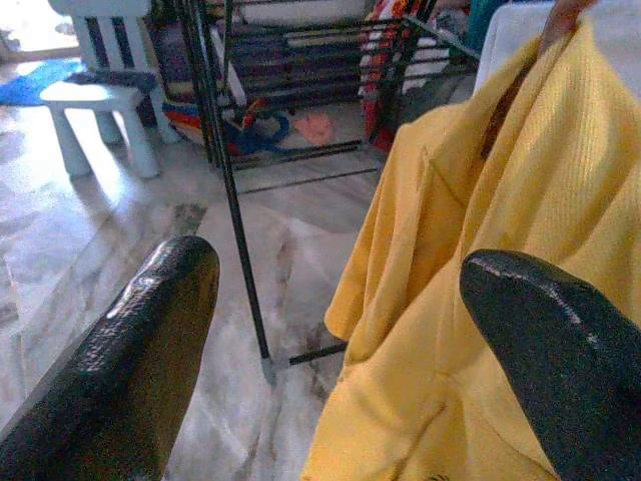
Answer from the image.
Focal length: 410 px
[request] Camera-to-point (x=608, y=231) range? In inches, please.
[reply] 4.1 inches
[request] How far does the camera sit from point (x=25, y=224)? In inches, please.
[reply] 46.6 inches
[request] Depth reading at point (x=454, y=42)? In inches, please.
[reply] 33.3 inches
[request] How far would I have to move to get from point (x=604, y=152) to point (x=28, y=377) in a straight line? In inches, please.
[reply] 41.8 inches
[request] What's the distance to point (x=604, y=152) from the camera position? In inches, please.
[reply] 4.3 inches
[request] From the camera, how far is point (x=91, y=215)? In inches, please.
[reply] 47.9 inches
[request] Depth of point (x=389, y=281) from the viewer? In inches, please.
[reply] 8.5 inches
[request] What's the camera's distance to point (x=28, y=377)? In inches, please.
[reply] 33.4 inches
